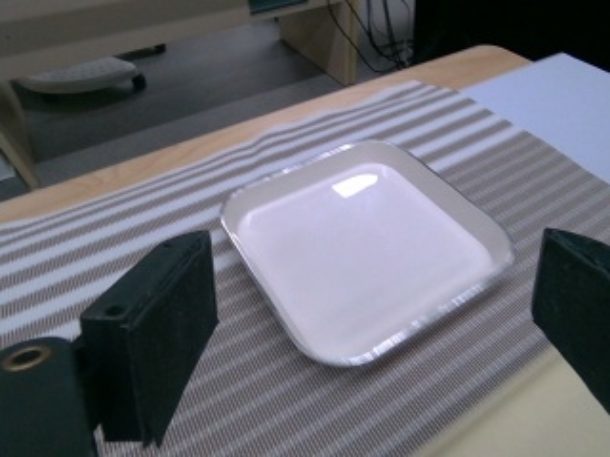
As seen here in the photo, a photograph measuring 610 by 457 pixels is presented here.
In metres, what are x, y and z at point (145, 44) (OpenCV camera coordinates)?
(-0.459, -0.533, 1.223)

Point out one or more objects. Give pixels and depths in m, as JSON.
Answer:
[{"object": "white plate", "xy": [365, 246], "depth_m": 0.272}]

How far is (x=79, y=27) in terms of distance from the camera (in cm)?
111.7

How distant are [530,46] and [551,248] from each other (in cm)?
135.8

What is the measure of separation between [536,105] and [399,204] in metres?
0.204

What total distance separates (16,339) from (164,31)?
1190 mm

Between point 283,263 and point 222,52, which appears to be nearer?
point 283,263

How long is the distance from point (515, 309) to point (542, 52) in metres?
1.214

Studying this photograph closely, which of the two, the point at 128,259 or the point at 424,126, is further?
the point at 424,126

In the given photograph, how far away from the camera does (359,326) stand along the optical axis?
23.1 cm

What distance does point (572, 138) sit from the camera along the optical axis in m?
0.345

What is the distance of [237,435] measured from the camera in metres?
0.199

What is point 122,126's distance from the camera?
152.6cm

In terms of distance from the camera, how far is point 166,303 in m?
0.075

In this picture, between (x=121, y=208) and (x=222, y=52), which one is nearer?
(x=121, y=208)

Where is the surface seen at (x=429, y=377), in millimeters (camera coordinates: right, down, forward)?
(65, 78, 211)

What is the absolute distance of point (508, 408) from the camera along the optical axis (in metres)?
0.193

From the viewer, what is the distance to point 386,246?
27.1 centimetres
